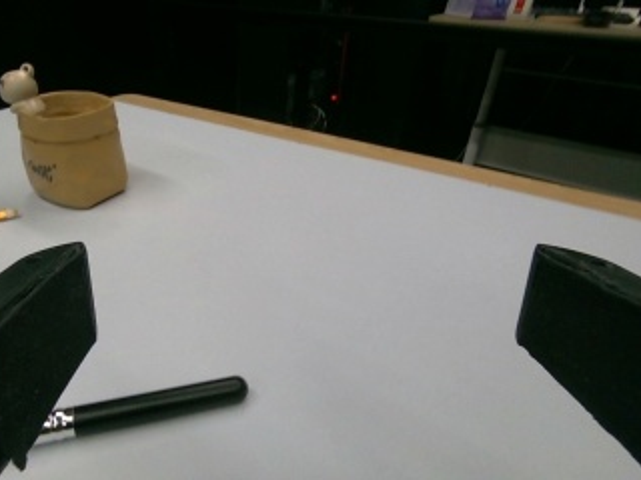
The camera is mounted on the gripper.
the tan bag-shaped cup est. width - 3.0 in.
camera range to the tan bag-shaped cup - 13.0 in.
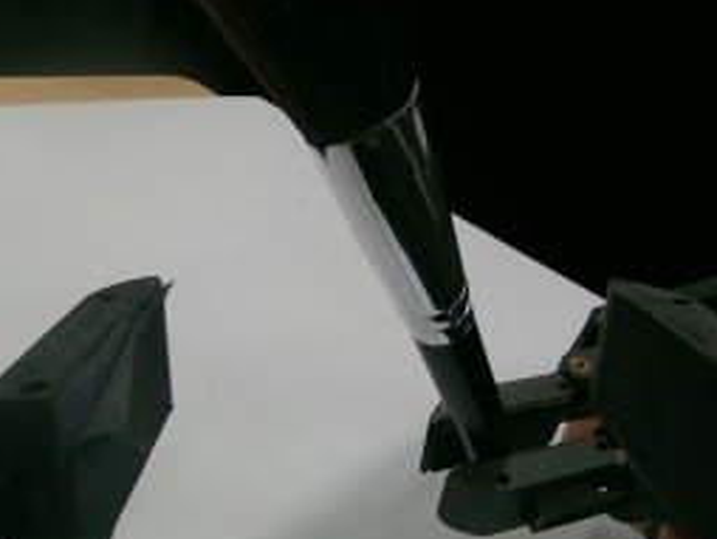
the silver ferrule est. width - 0.5 in.
camera range to the makeup brush at pixel [348, 108] - 2.8 in.
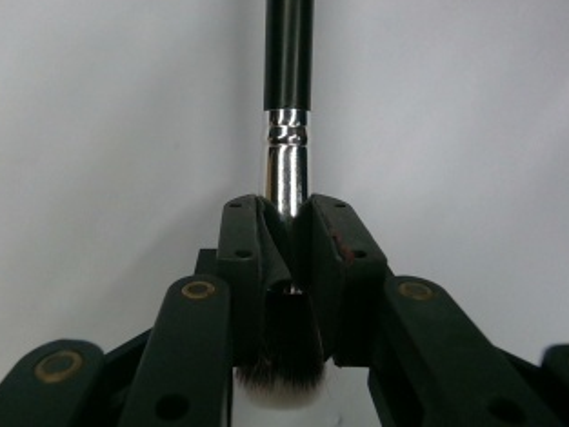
camera range to the brush at pixel [286, 367] - 3.4 in.
